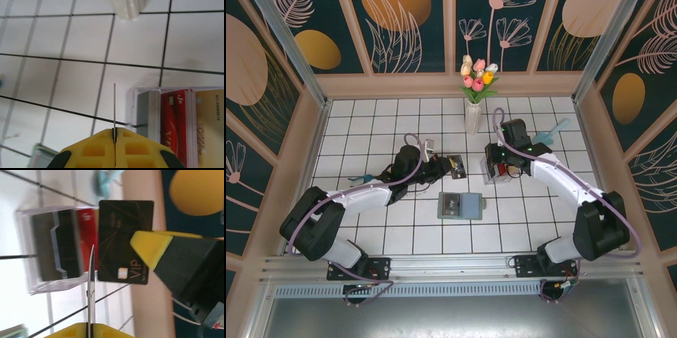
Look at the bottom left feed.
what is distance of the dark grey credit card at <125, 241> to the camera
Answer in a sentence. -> From where the picture was taken, the dark grey credit card at <125, 241> is about 21.2 cm away.
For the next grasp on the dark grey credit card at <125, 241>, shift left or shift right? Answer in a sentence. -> In the photo, the dark grey credit card at <125, 241> is found to the right of the gripper.
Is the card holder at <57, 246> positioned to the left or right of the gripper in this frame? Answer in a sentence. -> For alignment with the card holder at <57, 246>, the direction of travel is left.
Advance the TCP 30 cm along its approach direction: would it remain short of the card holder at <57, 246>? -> no
